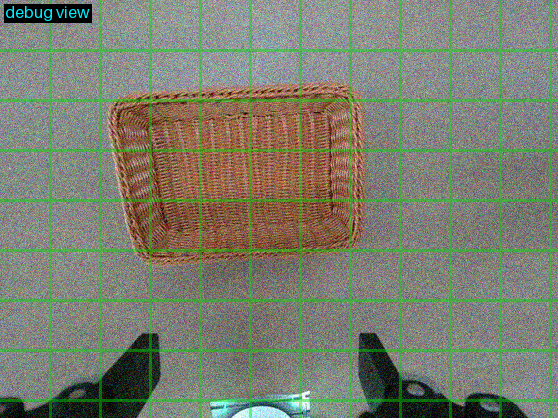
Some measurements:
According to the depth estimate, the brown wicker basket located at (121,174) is 18 inches from the camera.
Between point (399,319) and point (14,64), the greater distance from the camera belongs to point (399,319).
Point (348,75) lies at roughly 20 inches from the camera.
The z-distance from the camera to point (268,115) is 20 inches.
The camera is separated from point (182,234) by 22 inches.
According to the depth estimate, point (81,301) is 23 inches from the camera.
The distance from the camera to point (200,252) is 20 inches.
